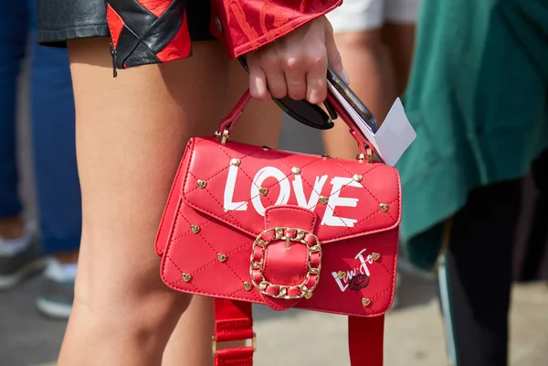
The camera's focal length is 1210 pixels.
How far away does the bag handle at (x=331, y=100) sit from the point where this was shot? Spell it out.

Four feet.

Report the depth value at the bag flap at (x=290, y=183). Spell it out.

Four feet.

